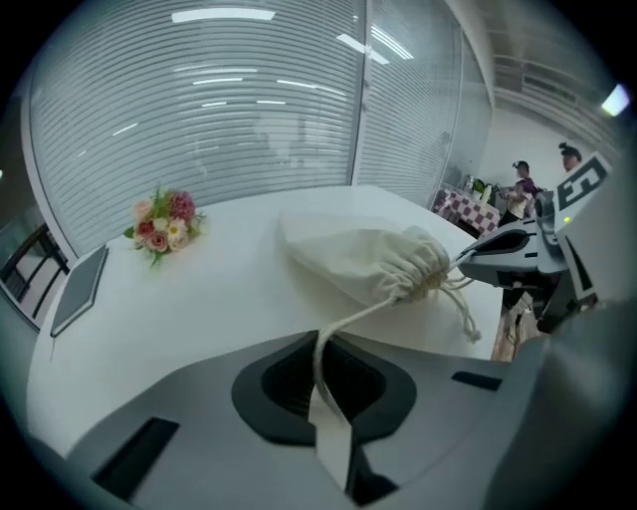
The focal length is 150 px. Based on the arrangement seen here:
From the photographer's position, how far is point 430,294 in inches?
7.15

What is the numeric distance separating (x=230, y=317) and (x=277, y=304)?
53 mm

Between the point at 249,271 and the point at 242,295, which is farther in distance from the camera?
the point at 249,271

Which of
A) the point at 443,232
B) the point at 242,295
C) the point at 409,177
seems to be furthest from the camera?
the point at 409,177

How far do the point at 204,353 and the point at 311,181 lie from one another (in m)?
0.553

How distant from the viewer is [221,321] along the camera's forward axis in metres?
0.135

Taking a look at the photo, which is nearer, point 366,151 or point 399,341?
point 399,341

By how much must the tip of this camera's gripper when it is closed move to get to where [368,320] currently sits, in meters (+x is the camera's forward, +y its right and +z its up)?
(0.043, 0.049, -0.018)

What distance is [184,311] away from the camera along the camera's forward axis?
134 millimetres

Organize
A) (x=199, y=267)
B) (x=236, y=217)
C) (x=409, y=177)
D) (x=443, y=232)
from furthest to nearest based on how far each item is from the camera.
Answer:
(x=409, y=177) > (x=443, y=232) > (x=236, y=217) > (x=199, y=267)

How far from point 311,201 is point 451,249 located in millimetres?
378

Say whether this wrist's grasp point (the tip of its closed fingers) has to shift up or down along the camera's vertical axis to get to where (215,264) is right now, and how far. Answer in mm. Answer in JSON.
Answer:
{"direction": "up", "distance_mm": 41}

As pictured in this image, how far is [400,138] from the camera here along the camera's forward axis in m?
0.594

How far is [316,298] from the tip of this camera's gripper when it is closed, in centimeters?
6.1

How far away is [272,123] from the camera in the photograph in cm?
33.7

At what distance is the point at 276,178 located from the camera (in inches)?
17.44

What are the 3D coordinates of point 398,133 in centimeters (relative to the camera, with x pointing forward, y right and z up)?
(56.9, 40.4, 60.8)

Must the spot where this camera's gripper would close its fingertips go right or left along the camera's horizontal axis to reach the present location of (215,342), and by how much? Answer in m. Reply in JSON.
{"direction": "left", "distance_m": 0.107}

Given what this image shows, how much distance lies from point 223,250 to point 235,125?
35.4 cm

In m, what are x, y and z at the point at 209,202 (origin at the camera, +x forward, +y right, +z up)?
(0.370, -0.316, 0.156)

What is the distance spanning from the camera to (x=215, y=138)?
0.287 meters

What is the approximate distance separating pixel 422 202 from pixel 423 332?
136.0 centimetres

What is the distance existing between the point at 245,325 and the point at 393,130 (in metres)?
0.896

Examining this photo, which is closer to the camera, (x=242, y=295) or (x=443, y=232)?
(x=242, y=295)

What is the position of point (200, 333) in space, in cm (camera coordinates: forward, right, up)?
(12.1, -12.0, -8.0)

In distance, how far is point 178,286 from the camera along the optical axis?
158 mm

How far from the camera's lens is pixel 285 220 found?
303 mm
